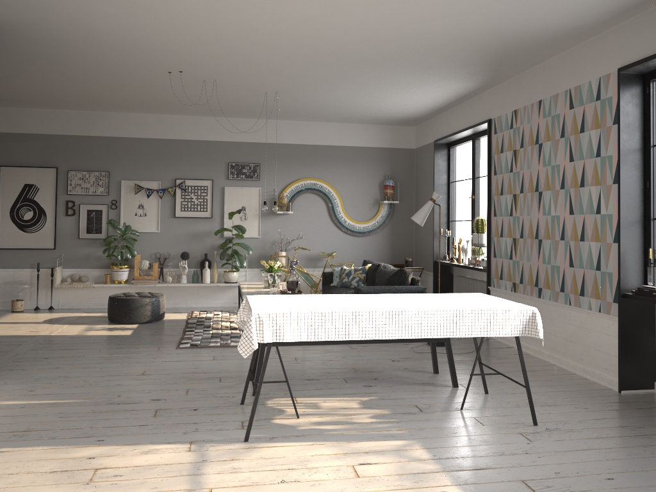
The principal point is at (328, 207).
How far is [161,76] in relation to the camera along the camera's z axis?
21.5 ft

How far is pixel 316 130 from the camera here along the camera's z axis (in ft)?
30.5

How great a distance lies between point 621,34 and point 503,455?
3452 mm

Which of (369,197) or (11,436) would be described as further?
(369,197)

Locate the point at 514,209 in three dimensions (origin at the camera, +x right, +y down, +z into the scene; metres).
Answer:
(2.07, 0.02, 6.30)

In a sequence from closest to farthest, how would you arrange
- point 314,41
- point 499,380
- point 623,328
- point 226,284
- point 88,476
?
point 88,476, point 623,328, point 499,380, point 314,41, point 226,284

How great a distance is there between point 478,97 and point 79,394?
5.59 m

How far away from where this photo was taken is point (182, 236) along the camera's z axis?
8.87 metres

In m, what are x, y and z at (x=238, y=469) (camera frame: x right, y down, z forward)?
(-0.48, 1.40, 3.02)

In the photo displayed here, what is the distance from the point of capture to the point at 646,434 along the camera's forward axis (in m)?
3.63

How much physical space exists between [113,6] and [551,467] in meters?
4.38

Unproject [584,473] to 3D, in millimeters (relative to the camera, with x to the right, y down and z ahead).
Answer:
(1370, 1423, 3027)

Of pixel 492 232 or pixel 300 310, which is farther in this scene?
pixel 492 232

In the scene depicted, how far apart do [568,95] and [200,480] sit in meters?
4.54

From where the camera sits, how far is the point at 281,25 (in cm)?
483

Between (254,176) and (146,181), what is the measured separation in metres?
1.67

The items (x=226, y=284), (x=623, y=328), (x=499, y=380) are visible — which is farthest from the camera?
(x=226, y=284)

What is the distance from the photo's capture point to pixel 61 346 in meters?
5.91

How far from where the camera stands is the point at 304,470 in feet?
9.92

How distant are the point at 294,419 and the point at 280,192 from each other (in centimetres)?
565

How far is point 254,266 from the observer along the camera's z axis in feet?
29.7

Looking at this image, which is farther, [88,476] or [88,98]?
[88,98]

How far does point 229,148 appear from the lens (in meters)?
9.04
